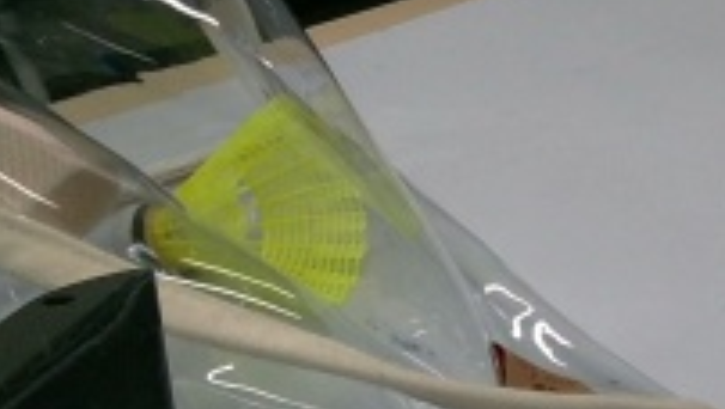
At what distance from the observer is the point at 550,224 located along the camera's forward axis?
0.274m

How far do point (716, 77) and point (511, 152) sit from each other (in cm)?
12.1

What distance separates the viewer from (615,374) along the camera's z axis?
0.205 m

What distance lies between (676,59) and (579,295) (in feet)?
0.669

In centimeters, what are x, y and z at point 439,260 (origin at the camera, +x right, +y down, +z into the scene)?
(2.6, 1.8, 25.8)

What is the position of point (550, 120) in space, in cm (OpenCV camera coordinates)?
(8.4, -3.8, 34.5)

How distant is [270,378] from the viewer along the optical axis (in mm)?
217

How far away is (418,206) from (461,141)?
6.1 centimetres

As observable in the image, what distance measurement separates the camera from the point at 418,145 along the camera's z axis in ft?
1.119

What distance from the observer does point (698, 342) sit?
8.30 inches

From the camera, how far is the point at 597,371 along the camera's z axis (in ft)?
0.679

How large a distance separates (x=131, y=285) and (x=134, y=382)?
0.036 feet

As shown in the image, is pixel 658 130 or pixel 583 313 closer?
pixel 583 313

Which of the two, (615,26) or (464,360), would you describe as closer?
(464,360)

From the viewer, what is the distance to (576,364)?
0.693 feet

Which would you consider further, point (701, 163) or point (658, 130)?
point (658, 130)

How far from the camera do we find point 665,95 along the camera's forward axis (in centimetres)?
35.4
